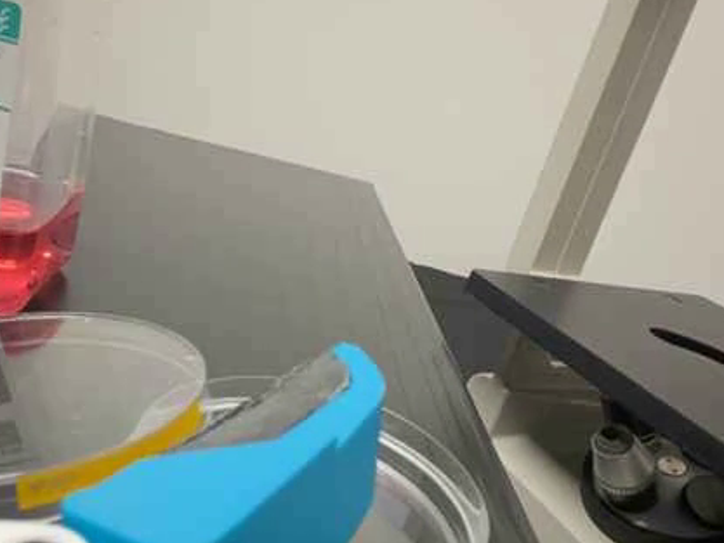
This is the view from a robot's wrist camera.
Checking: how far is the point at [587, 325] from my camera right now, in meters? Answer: 0.355 m.
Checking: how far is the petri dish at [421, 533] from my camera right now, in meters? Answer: 0.208 m.
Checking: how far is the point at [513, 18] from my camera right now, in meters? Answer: 1.033 m.
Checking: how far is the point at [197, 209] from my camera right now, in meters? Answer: 0.455 m.
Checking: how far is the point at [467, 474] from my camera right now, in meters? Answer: 0.249 m.
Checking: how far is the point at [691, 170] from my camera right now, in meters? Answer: 1.129 m.
